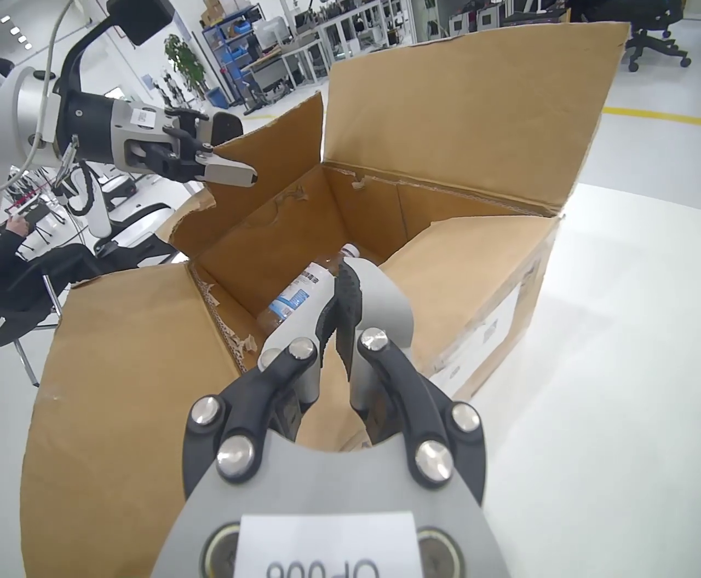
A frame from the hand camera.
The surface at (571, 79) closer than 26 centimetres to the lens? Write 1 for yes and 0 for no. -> 1
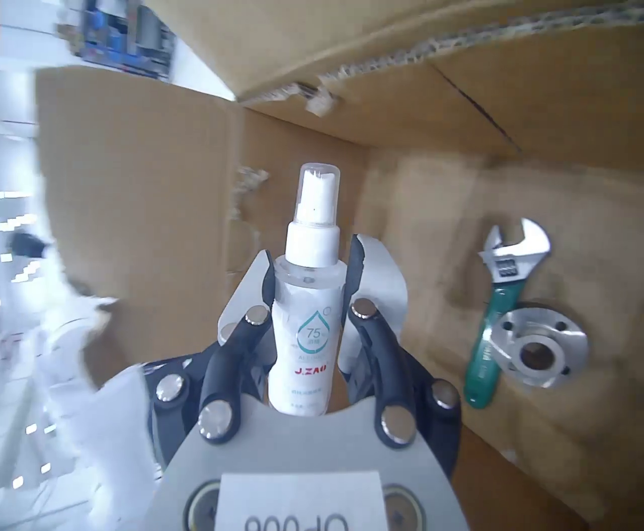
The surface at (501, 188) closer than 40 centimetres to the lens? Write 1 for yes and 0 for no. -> 1
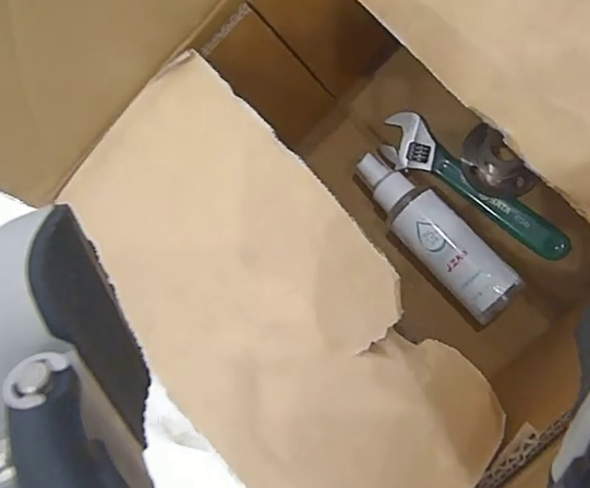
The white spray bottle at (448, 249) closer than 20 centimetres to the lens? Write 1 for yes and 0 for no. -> 0
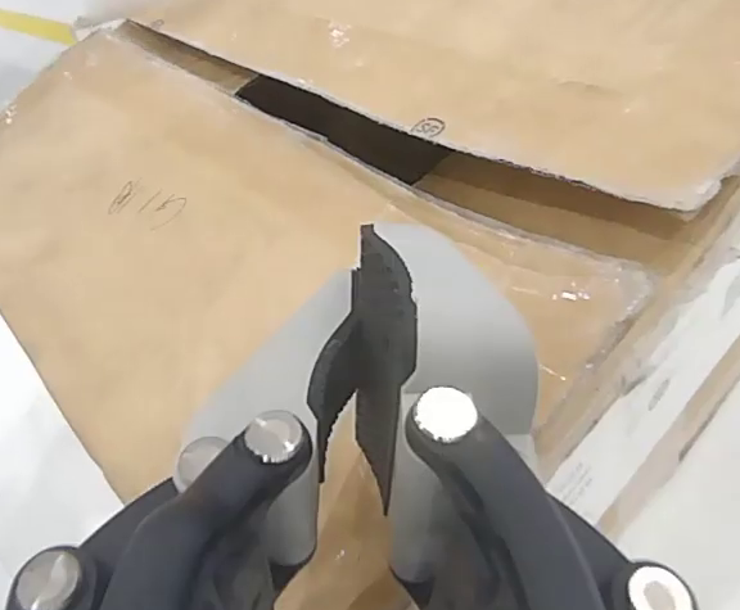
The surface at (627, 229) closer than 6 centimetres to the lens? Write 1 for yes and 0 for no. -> 0
